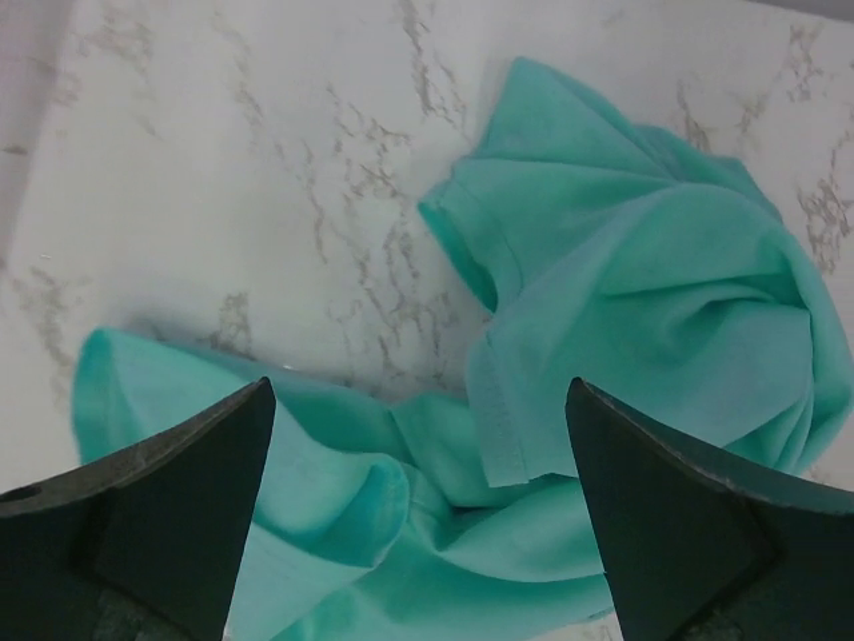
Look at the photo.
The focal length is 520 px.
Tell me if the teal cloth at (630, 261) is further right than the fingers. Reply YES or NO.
YES.
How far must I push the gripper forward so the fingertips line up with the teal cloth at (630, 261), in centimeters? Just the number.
8.6
